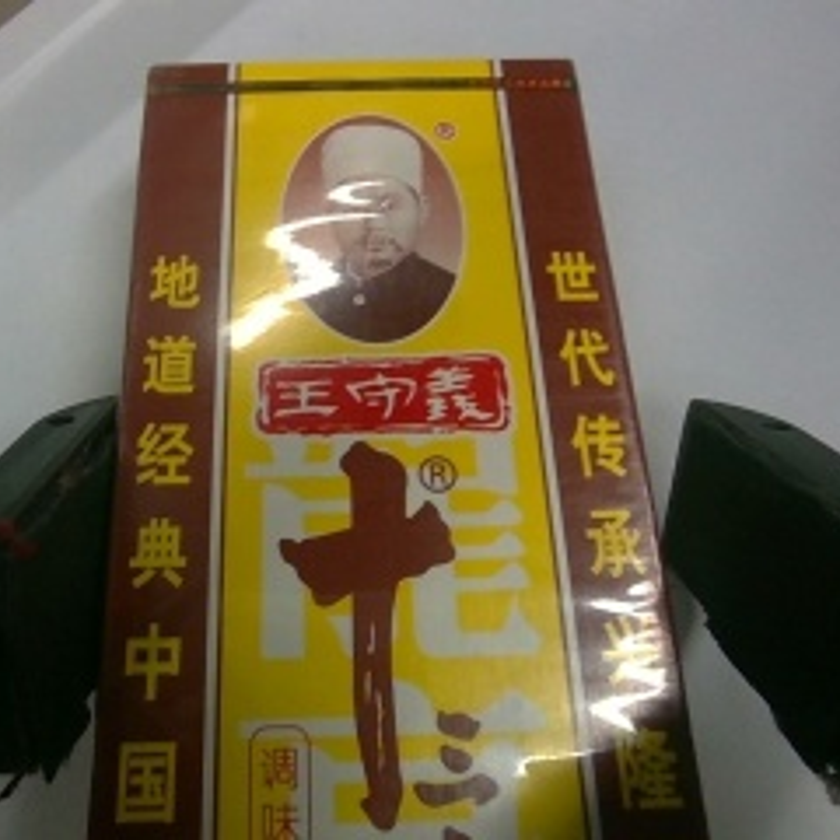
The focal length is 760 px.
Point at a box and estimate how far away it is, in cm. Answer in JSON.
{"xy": [393, 673], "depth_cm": 7.5}
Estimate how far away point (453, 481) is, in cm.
8.2
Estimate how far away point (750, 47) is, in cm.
13.8
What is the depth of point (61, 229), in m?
0.12
